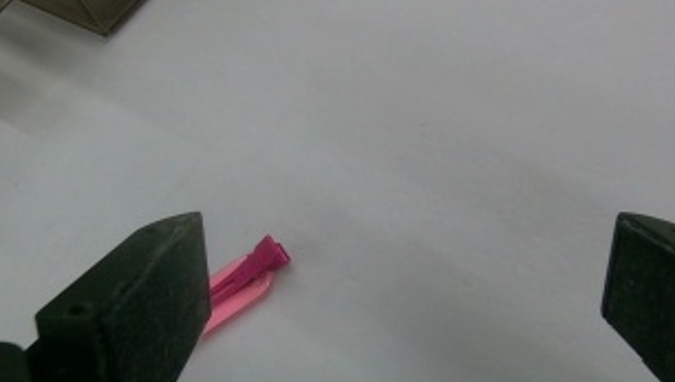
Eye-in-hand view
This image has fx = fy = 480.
camera range to pixel 356,73 (m): 0.19
pixel 565,173 distance to camera (m): 0.16
pixel 501,250 range from camera (m): 0.15
pixel 391,279 camera depth (m): 0.15
est. distance pixel 221,115 to pixel 356,73 (m): 0.05
